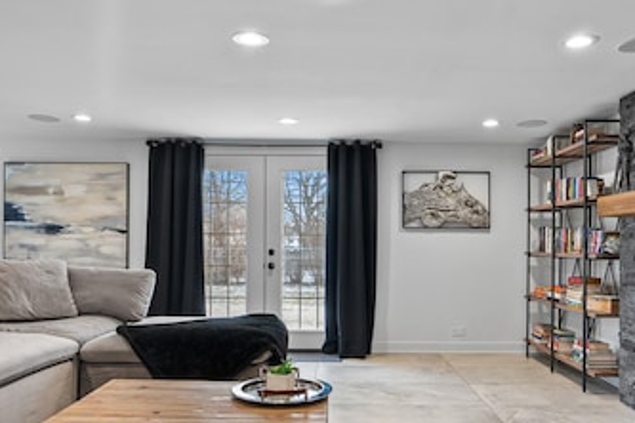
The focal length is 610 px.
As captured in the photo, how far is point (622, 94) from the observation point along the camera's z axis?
4133 mm

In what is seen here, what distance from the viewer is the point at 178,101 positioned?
458cm

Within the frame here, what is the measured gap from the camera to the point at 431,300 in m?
6.04

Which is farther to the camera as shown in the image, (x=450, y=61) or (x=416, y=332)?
(x=416, y=332)

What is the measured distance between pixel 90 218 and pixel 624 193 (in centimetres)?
486

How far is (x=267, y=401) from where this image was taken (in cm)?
241

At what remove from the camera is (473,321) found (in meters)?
6.00

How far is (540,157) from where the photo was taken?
17.6 ft

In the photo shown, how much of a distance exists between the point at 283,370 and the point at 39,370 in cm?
151

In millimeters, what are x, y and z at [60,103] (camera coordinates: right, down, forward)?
(-1915, -793, 4741)

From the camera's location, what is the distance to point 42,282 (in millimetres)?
4414

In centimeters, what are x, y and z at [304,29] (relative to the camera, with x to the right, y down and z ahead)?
(-6, -87, 302)

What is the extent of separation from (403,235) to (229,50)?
3.23 meters

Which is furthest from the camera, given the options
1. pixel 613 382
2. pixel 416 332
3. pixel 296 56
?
pixel 416 332

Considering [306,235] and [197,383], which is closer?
[197,383]

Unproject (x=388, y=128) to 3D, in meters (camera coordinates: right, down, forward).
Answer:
(0.63, -0.73, 5.49)

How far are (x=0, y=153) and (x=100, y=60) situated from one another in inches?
131

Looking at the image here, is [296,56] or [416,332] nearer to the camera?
[296,56]

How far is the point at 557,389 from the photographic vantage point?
4.37 meters

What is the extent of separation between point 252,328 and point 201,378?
41 cm

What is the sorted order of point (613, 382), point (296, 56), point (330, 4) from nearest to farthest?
point (330, 4) → point (296, 56) → point (613, 382)

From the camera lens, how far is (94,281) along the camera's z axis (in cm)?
470

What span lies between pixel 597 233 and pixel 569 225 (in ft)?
3.66
